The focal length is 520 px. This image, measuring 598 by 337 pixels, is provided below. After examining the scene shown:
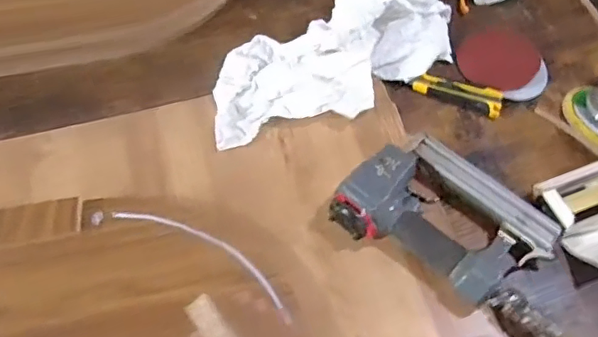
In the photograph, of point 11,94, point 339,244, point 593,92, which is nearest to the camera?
point 339,244

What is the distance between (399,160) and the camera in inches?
24.49

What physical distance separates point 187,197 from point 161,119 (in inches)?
5.23

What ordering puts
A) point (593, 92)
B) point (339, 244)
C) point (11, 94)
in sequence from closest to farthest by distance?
point (339, 244) < point (593, 92) < point (11, 94)

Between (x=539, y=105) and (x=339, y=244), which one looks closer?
(x=339, y=244)

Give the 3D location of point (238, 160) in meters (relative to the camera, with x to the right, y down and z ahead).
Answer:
(-0.073, -0.012, 0.668)

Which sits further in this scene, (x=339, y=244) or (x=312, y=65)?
(x=312, y=65)

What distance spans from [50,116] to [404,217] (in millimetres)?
483

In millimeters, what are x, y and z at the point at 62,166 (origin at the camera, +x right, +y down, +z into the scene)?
(-287, -6, 688)

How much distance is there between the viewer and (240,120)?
68.5cm

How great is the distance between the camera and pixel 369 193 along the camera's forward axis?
0.607m

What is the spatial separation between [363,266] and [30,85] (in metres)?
0.511

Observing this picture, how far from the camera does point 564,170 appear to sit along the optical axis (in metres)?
0.675

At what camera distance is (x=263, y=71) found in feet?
2.321

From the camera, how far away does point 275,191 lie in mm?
639

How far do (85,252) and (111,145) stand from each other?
0.523ft

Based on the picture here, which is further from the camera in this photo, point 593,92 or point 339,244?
point 593,92

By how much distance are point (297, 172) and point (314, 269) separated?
12.7 centimetres

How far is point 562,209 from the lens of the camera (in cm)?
59.9

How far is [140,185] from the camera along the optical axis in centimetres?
66.6

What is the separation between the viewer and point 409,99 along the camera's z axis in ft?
2.343

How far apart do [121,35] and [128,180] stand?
29.2 centimetres

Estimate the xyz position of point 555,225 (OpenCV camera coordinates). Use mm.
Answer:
(300, 68, 596)
